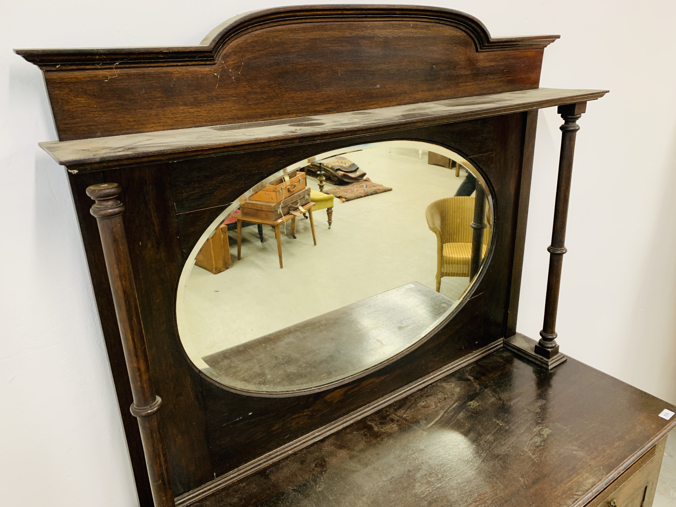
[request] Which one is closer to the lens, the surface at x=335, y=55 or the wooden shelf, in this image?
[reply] wooden shelf
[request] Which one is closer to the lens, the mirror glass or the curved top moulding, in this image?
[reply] curved top moulding
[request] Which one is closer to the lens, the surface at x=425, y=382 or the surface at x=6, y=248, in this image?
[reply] surface at x=6, y=248
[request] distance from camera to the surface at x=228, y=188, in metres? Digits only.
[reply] 1.32
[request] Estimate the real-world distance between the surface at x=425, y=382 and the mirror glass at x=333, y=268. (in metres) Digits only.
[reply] 0.45
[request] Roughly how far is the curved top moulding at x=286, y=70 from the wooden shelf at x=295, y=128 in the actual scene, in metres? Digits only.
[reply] 0.20
